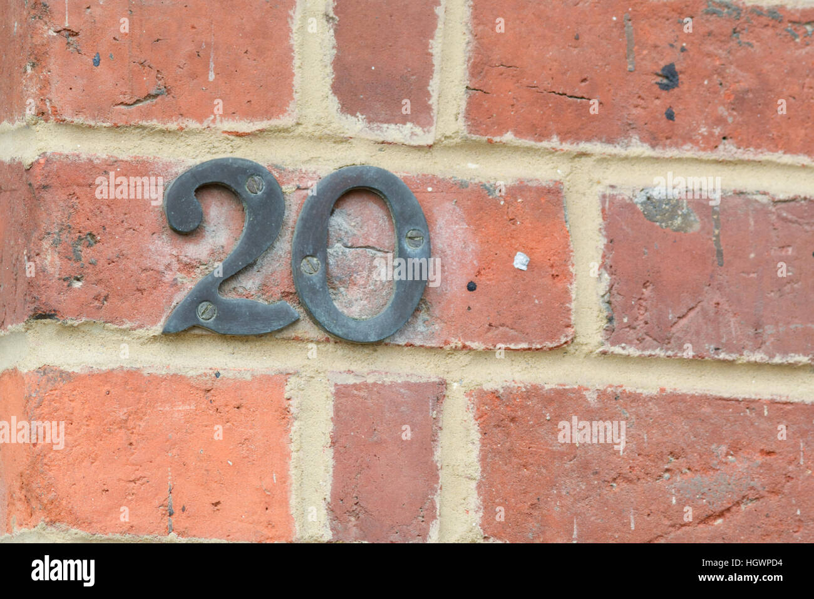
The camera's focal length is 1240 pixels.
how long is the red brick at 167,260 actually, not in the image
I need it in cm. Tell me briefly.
Estimated 21 centimeters.
